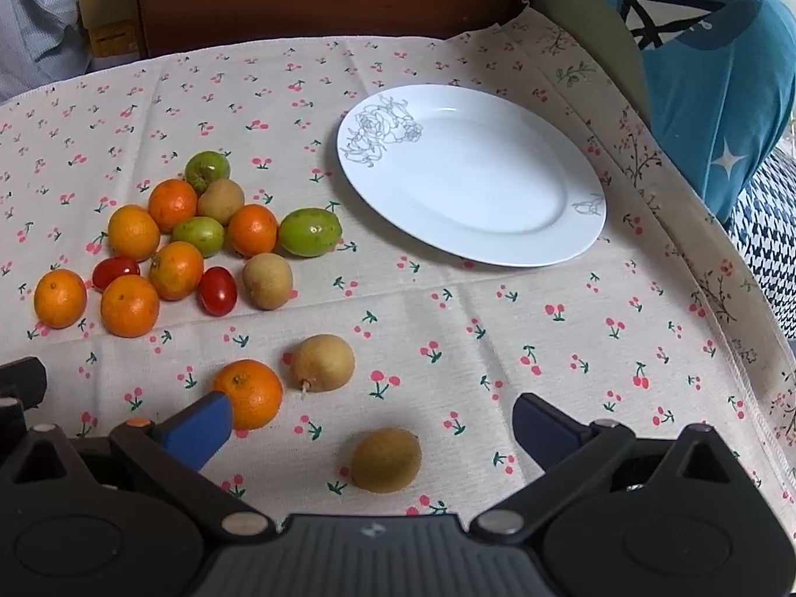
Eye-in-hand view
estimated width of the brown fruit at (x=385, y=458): 1.2 inches
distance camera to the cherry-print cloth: 9.7 inches
